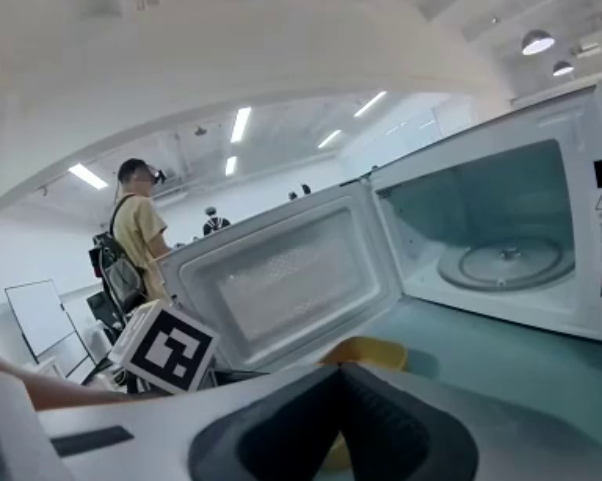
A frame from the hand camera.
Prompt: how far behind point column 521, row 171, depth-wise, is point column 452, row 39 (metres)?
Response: 2.84

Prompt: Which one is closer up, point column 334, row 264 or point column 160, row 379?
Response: point column 160, row 379

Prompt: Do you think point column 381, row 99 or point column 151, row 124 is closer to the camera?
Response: point column 151, row 124

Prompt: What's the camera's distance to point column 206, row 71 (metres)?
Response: 1.87

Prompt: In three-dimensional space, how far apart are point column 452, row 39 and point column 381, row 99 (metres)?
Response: 1.93

